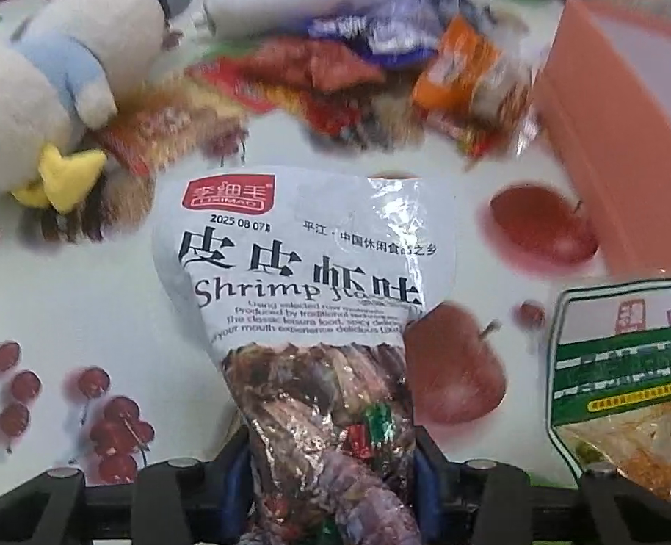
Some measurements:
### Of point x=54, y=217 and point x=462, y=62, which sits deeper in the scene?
point x=462, y=62

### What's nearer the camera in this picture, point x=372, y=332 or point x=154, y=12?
point x=372, y=332

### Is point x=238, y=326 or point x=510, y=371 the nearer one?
point x=238, y=326

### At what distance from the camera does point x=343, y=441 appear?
0.121 m

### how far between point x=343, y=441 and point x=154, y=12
0.389 m

